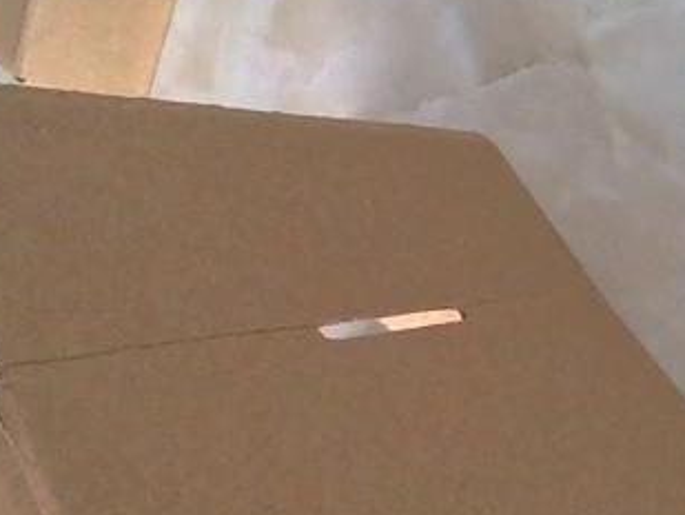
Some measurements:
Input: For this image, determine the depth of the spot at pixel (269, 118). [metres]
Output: ~0.182 metres
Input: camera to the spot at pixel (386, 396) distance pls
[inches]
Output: ~5.6 inches
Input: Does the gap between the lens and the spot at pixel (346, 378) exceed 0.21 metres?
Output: Nope
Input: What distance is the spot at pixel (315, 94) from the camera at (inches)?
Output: ~11.2 inches
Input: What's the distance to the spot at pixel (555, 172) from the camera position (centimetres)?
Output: ~22.5 centimetres
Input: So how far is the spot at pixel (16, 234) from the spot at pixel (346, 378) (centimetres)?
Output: ~5.4 centimetres
